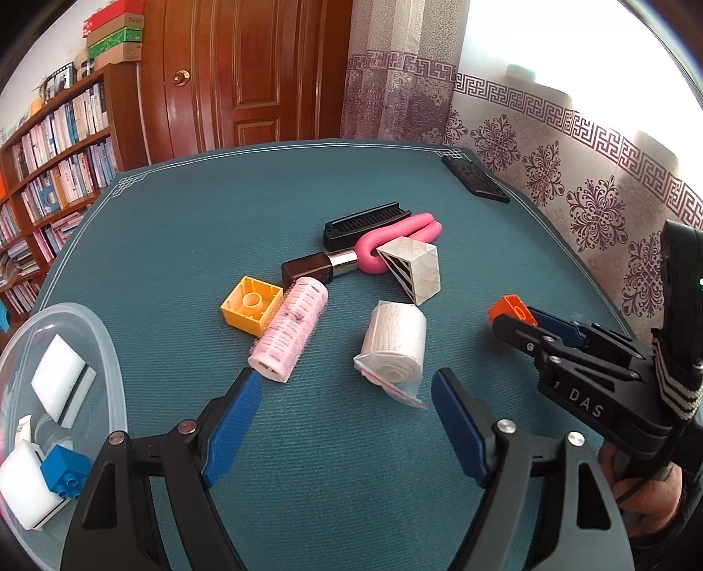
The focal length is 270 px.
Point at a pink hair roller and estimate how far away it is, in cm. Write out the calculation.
Pixel: (290, 334)
Opposite edges: (272, 318), (309, 338)
Size in the image = √((309 - 272)² + (338 - 318)²) = 42 px
True size ≈ 2.6 cm
Distance = focal length · true size / size in the image = 270 · 2.6 / 42 = 16.7 cm
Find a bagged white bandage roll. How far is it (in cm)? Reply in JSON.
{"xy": [393, 347], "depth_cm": 14.1}
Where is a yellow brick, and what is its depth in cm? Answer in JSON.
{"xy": [250, 305], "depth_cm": 17.6}
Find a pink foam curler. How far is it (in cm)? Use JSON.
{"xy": [379, 235], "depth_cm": 22.7}
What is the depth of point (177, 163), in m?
0.382
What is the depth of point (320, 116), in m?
0.935
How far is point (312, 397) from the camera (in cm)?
15.4
